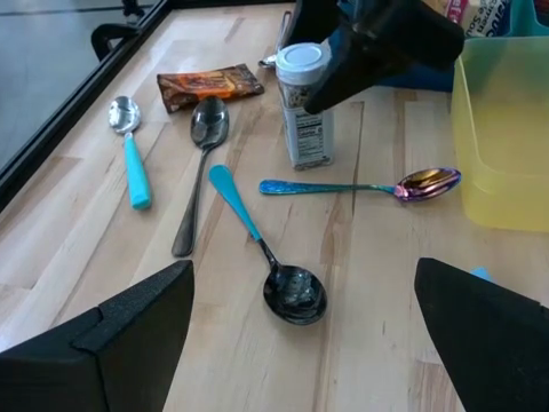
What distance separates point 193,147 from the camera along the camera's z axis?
1.347 feet

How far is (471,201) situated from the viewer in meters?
0.29

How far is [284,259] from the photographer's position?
30.2 centimetres

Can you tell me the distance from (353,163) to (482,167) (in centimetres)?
12.4

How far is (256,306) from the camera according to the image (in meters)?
0.28

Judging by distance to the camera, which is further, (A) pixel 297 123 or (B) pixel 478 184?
(A) pixel 297 123

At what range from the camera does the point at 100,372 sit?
6.0cm

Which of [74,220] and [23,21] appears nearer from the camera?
[74,220]

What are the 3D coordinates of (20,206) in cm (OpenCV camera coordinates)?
(-26.8, 0.1, 38.5)

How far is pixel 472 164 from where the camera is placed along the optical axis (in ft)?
0.90

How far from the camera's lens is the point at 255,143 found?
0.40 metres

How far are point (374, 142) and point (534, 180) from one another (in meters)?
0.16

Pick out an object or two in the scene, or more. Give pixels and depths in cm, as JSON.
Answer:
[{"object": "jar", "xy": [304, 105], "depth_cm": 28.9}, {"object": "iridescent spoon", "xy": [361, 187], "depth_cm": 33.8}]

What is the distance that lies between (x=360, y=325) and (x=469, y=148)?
0.519 feet

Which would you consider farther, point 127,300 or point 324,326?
point 324,326

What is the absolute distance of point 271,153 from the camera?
1.270ft

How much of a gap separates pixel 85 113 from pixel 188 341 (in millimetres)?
362

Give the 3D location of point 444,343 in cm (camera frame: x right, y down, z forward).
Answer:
(4.2, 3.4, 9.2)
